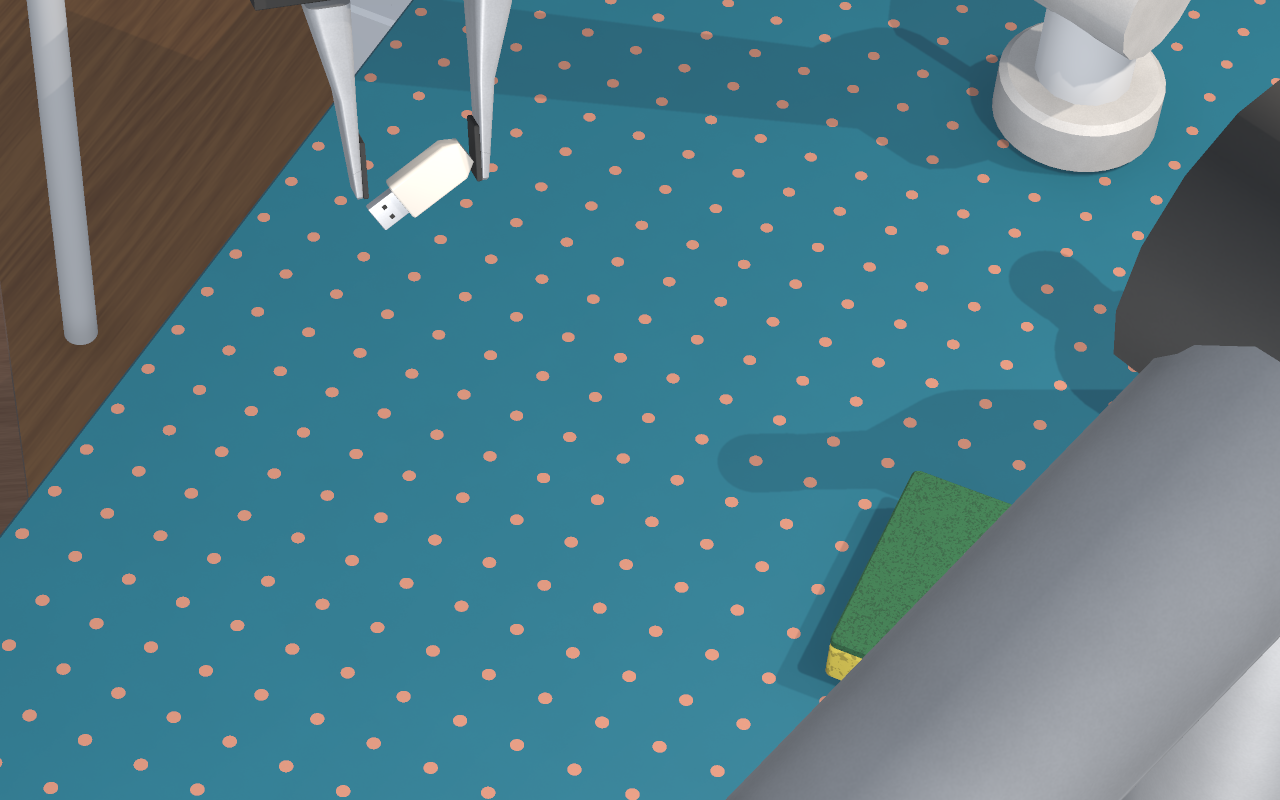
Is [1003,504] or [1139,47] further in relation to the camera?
[1139,47]

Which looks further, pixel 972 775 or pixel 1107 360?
pixel 1107 360

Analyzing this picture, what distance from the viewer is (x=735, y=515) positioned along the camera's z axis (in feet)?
5.346

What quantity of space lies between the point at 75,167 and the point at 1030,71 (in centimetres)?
107.5

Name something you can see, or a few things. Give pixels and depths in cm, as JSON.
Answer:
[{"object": "plug", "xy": [422, 182], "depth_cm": 131.1}]

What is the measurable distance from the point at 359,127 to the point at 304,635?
33.4cm

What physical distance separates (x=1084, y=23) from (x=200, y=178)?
4.438 feet

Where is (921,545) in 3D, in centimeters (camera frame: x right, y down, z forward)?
(13.3, 6.9, 158.7)

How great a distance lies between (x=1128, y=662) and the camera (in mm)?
692

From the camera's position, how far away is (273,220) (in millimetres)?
1738

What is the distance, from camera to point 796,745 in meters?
0.712

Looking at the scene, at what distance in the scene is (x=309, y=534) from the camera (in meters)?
1.607

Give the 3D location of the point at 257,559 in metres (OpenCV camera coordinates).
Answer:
(-0.182, 0.076, 1.596)

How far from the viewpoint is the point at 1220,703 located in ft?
2.625

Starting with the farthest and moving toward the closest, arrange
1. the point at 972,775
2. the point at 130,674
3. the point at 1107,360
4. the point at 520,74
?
the point at 520,74 → the point at 1107,360 → the point at 130,674 → the point at 972,775

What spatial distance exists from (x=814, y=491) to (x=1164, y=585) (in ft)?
3.118

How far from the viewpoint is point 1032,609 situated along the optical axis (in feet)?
2.282

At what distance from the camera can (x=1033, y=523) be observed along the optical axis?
0.707 metres
